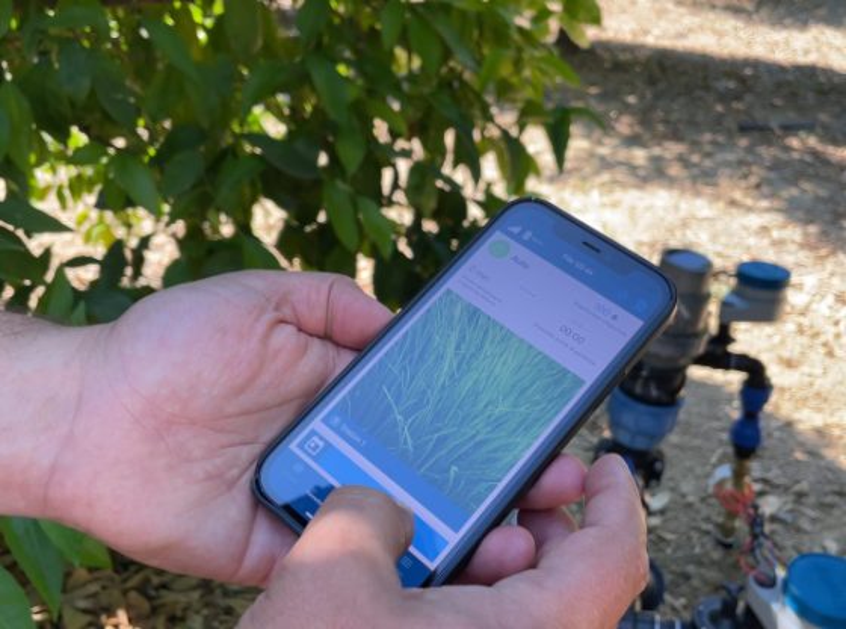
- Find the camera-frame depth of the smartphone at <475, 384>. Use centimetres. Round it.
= 55
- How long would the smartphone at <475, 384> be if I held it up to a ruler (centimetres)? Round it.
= 16
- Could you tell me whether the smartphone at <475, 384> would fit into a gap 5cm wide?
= no
